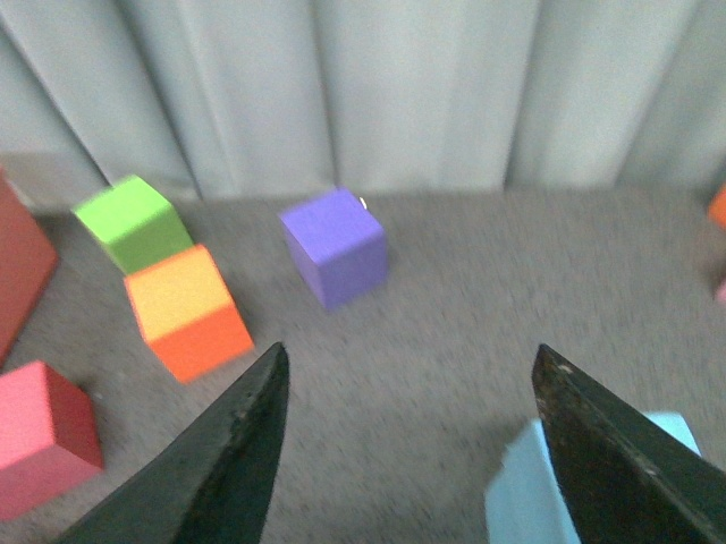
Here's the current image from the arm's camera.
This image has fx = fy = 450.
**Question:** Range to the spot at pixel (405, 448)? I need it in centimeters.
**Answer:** About 29.9 centimeters

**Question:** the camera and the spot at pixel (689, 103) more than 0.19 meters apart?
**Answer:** Yes

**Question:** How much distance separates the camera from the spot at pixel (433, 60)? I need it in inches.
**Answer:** About 13.6 inches

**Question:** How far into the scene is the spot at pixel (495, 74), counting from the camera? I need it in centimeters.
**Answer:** About 35.6 centimeters

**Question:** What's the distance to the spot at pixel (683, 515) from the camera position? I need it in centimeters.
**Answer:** About 6.0 centimeters

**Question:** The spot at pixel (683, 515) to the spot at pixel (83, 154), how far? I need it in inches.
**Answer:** About 19.8 inches

